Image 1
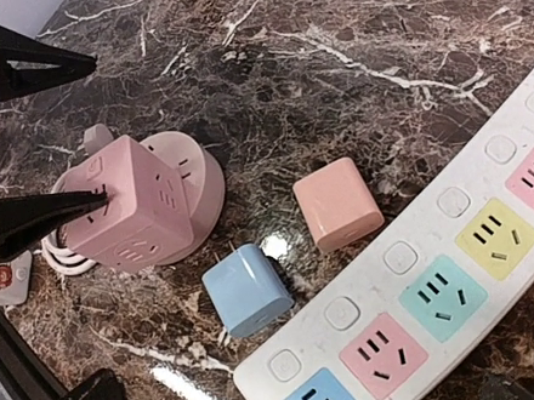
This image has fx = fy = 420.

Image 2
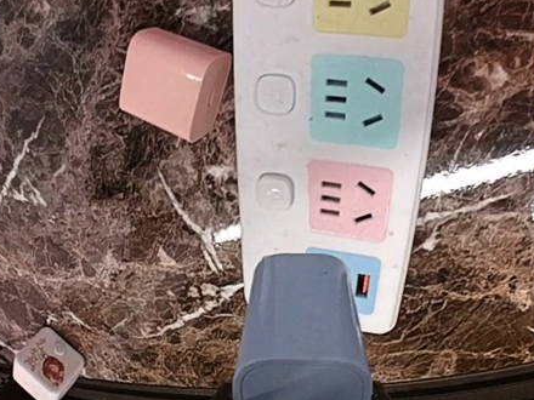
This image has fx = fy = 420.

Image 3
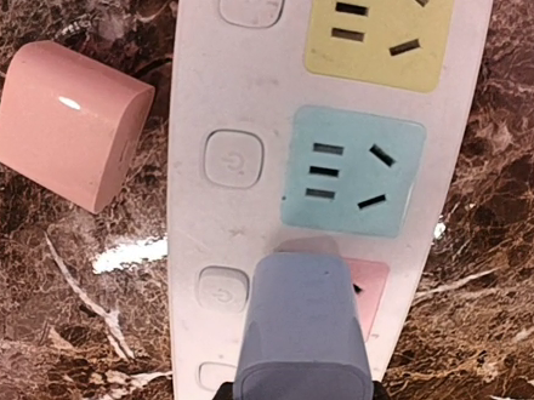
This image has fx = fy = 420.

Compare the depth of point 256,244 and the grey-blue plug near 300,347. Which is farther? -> point 256,244
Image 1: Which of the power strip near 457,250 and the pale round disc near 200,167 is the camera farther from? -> the pale round disc
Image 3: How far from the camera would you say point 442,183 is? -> 10.5 centimeters
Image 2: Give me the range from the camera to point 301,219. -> 17.8 centimeters
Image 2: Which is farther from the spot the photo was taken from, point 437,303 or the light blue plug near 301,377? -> point 437,303
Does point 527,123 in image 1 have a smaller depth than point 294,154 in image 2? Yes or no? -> no
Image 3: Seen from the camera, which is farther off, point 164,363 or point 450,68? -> point 164,363
